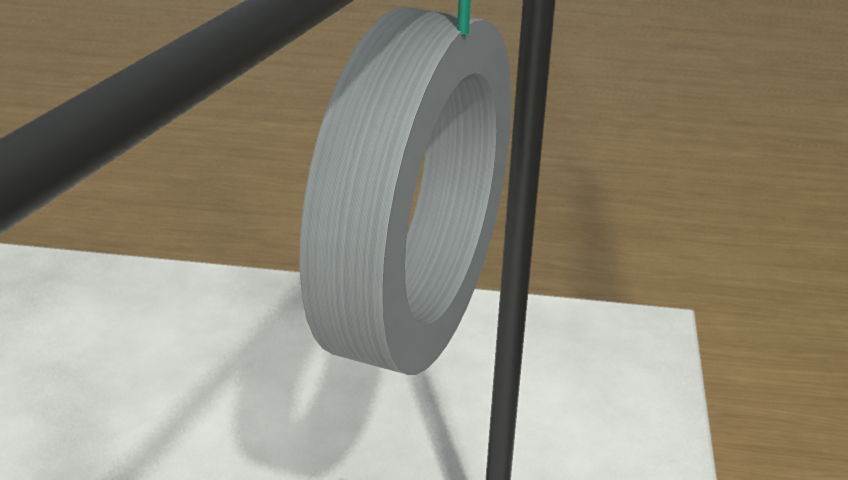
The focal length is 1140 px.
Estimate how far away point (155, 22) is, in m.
3.52
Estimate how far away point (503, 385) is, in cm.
44.8
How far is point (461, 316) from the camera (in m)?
0.37
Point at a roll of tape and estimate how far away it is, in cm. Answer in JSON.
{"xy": [381, 183], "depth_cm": 28.8}
